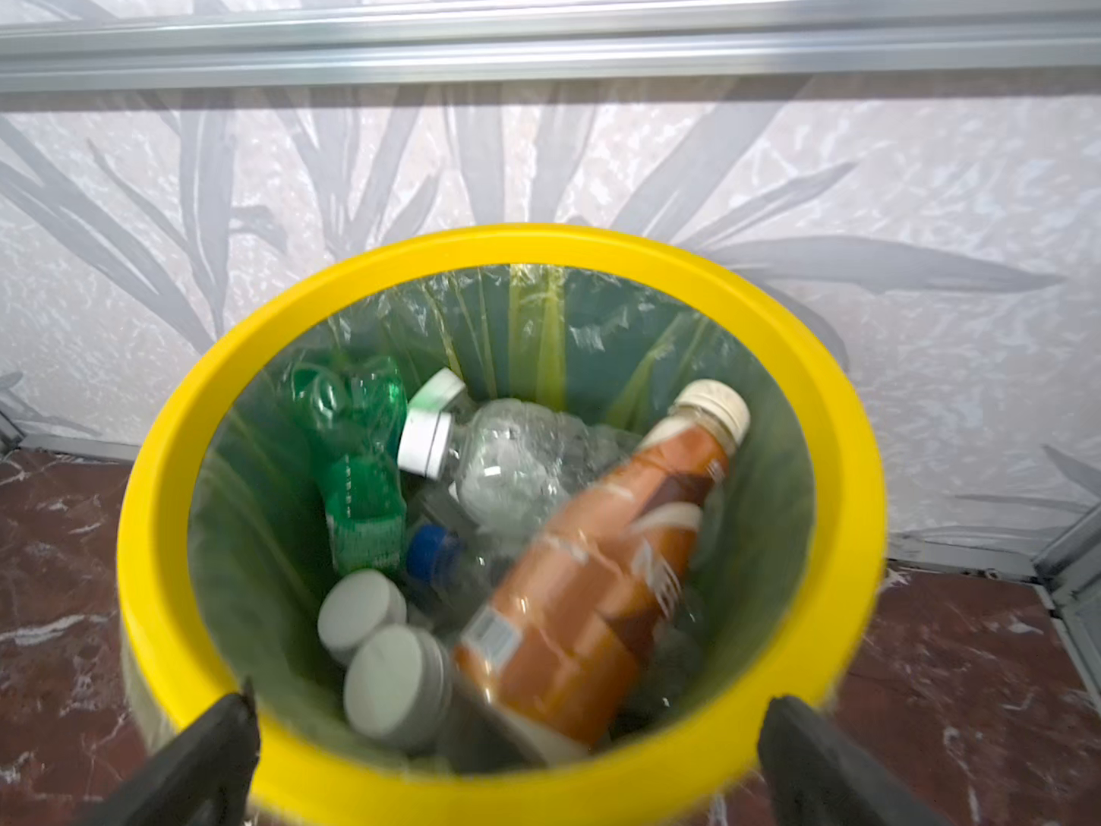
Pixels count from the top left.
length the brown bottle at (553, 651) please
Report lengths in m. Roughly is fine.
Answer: Around 0.15 m long.
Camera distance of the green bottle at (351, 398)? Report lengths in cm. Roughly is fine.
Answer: Looks like 27 cm.
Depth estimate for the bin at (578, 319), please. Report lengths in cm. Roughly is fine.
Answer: Looks like 31 cm.
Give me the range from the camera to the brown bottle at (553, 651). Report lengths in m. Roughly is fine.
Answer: 0.17 m, roughly.
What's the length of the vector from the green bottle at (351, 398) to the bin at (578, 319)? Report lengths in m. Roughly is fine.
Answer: ~0.14 m
